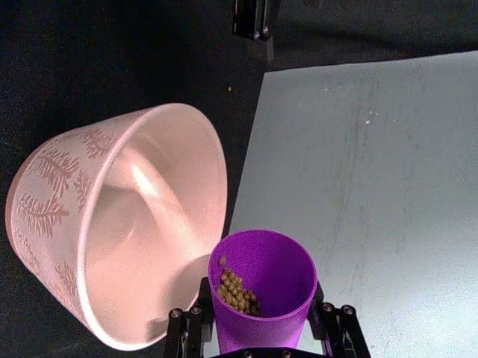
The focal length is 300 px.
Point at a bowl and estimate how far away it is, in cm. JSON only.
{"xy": [111, 224], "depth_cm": 21.3}
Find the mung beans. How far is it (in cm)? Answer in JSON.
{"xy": [235, 293], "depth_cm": 16.2}
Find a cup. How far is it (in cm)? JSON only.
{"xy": [261, 283], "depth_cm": 16.7}
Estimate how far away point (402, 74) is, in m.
0.742
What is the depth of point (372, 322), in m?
0.619
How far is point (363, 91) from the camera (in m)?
0.762
